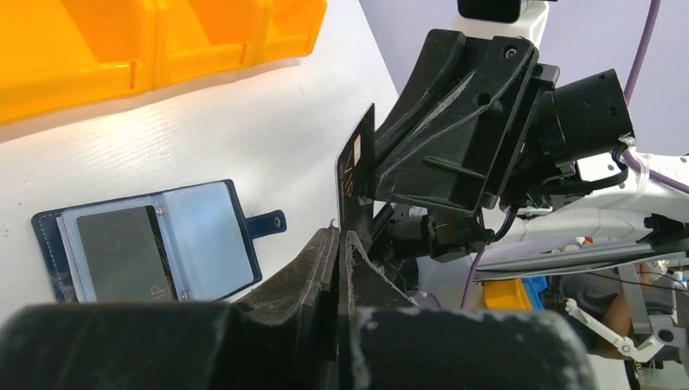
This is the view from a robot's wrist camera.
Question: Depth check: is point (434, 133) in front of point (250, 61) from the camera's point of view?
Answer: Yes

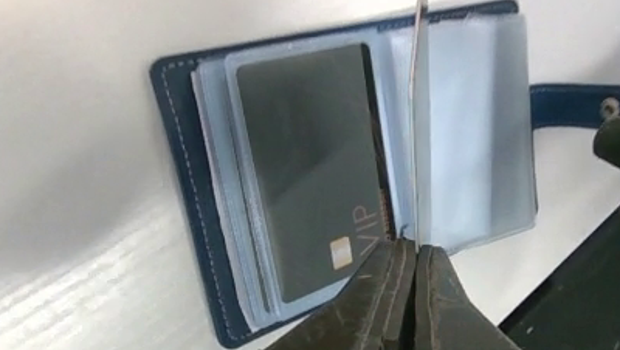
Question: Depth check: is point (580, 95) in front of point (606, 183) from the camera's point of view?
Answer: Yes

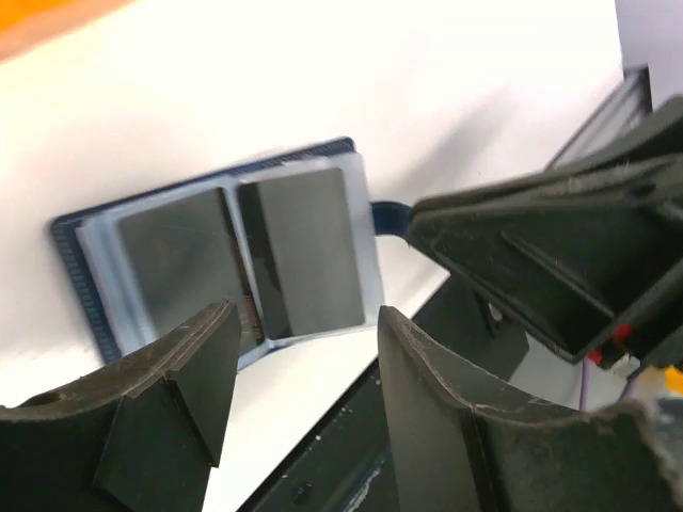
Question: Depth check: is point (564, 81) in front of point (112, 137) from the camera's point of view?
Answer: No

